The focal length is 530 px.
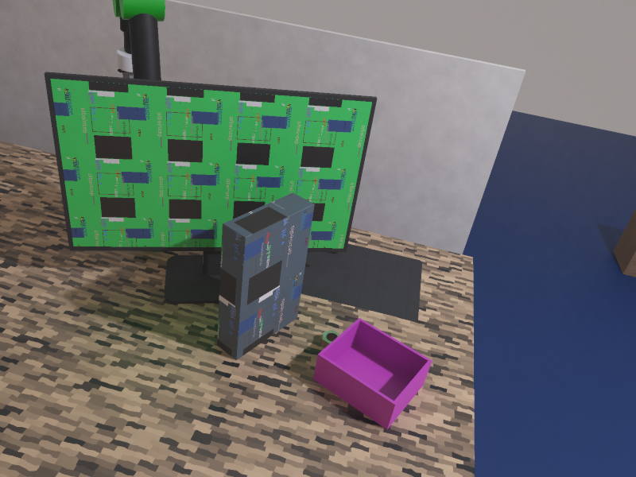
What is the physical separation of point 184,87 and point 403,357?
0.661m

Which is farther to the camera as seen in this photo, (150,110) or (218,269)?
(218,269)

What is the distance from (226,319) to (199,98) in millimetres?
416

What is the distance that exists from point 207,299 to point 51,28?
1.156 metres

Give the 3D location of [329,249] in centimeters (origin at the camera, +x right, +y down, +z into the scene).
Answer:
(2.7, 2.5, 124.2)

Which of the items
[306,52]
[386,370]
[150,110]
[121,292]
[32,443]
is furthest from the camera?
[306,52]

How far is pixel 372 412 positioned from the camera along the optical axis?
95.7cm

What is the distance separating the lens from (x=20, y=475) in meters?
0.793

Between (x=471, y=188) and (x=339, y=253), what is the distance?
525 mm

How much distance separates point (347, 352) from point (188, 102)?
581 millimetres

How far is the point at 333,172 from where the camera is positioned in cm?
112.9

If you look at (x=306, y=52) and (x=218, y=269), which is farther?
(x=306, y=52)

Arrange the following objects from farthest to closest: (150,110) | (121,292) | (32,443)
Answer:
(121,292) > (150,110) > (32,443)

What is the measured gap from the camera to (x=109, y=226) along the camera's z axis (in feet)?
3.623

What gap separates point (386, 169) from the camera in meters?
1.681

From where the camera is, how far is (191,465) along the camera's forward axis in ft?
2.766

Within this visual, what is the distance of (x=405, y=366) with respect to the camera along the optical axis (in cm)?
105.6

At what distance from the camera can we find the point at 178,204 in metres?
1.105

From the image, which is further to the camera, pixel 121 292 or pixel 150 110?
pixel 121 292

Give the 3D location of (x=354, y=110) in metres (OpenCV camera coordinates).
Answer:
(0.072, -0.254, 1.059)

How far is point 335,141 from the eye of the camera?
1090 mm

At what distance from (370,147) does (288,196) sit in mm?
706

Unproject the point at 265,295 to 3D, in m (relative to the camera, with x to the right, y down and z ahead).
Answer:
(-0.099, 0.108, 1.016)
